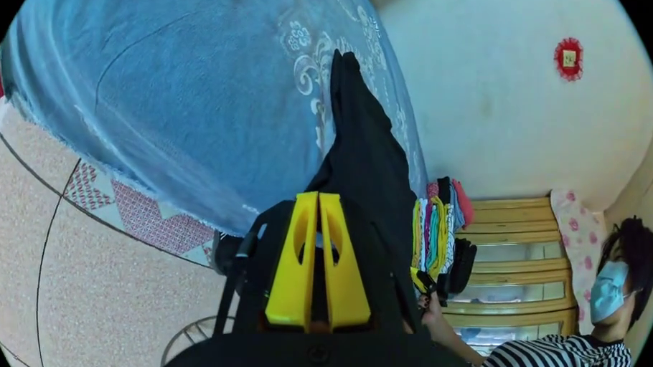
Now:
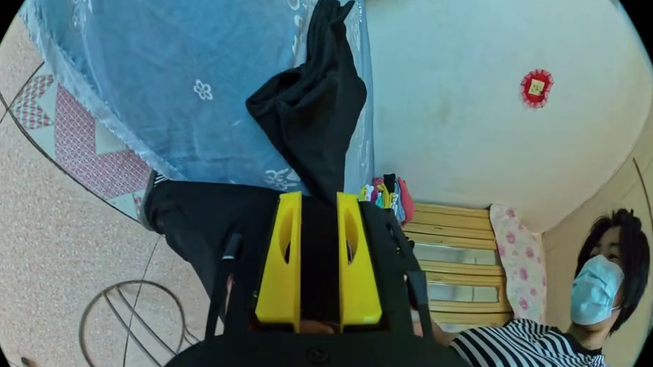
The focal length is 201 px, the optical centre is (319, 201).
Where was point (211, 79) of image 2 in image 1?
[254, 205]
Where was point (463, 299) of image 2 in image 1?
[533, 299]
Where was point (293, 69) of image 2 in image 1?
[322, 168]
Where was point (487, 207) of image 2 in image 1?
[547, 194]
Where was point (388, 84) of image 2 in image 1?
[424, 90]
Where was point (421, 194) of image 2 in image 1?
[480, 191]
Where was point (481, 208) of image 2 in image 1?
[541, 197]
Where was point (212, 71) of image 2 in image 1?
[252, 201]
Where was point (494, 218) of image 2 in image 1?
[555, 205]
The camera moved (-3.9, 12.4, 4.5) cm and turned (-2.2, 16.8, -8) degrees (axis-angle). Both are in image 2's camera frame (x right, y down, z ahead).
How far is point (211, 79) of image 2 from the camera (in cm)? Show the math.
Match in image 1: (254, 205)
Lens distortion: too large to triangulate
Estimated depth ≈ 19.5 cm
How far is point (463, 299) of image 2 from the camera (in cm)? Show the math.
Match in image 1: (533, 299)
Lens distortion: too large to triangulate
Estimated depth ≈ 206.0 cm
